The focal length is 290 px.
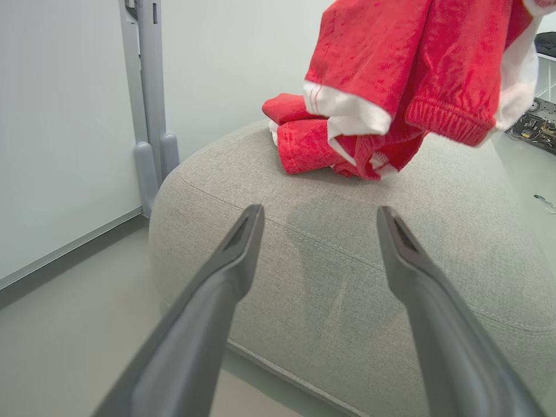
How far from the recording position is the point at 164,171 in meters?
0.691

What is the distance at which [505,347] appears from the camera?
0.817 ft

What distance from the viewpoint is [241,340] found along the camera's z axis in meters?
0.404

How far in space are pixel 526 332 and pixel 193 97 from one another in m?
0.727

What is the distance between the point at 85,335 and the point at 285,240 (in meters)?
0.428

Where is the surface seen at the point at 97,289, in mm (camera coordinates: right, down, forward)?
(-348, 157, 586)

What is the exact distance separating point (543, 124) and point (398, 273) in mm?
3037

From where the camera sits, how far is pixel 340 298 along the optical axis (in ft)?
0.970

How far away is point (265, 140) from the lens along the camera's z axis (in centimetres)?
43.3

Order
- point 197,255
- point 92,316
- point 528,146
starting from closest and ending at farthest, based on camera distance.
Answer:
1. point 197,255
2. point 92,316
3. point 528,146

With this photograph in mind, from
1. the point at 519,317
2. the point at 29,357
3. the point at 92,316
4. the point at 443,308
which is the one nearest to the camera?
the point at 443,308

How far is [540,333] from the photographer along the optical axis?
0.811ft

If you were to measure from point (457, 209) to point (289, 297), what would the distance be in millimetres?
246

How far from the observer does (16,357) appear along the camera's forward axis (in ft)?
1.547

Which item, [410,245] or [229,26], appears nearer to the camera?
[410,245]

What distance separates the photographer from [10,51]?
38.0cm

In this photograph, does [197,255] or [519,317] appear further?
[197,255]

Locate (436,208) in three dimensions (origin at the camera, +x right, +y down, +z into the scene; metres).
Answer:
(0.203, 0.001, 0.341)

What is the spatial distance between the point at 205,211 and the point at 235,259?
0.282 metres

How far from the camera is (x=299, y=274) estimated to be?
0.310 m

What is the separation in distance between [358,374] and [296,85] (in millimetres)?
1000

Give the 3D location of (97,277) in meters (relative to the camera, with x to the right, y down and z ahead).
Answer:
(-0.361, 0.138, 0.608)

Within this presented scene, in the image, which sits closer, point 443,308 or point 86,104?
point 443,308
